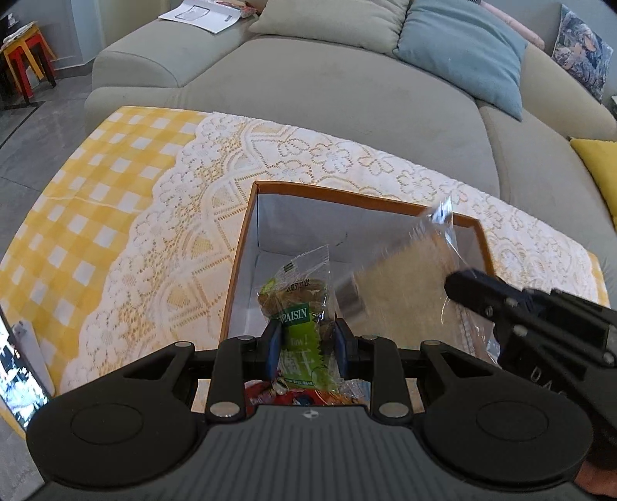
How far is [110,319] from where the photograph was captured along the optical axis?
0.25 m

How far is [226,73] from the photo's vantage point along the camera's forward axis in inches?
20.51

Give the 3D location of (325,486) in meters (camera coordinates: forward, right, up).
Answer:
(0.039, 0.003, -0.040)

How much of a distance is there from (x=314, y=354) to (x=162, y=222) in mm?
271

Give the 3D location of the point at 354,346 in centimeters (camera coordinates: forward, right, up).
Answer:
(10.6, 1.7, -3.3)

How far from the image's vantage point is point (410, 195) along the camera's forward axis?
395 millimetres

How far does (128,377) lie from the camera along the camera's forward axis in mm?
68

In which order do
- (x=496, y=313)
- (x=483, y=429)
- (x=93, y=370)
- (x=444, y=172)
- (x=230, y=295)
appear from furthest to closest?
(x=444, y=172) → (x=93, y=370) → (x=230, y=295) → (x=496, y=313) → (x=483, y=429)

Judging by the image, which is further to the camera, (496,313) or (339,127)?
(339,127)

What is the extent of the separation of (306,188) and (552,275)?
0.46 m

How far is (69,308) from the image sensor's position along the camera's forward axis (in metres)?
0.24

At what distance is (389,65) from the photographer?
605mm

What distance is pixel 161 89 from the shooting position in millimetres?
486

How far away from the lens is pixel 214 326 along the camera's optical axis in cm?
26.7

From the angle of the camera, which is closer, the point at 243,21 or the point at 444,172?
the point at 444,172

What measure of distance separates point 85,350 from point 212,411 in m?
0.28

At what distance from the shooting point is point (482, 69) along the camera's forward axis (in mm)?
578

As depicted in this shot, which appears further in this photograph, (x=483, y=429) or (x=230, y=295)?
(x=230, y=295)

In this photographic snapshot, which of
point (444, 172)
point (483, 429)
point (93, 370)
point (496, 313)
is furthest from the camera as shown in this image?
point (444, 172)

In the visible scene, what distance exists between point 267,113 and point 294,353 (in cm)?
44.6

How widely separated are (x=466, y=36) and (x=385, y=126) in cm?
53.8

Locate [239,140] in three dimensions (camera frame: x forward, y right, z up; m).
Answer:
(0.396, -0.105, 0.175)

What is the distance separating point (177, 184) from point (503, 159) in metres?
0.67
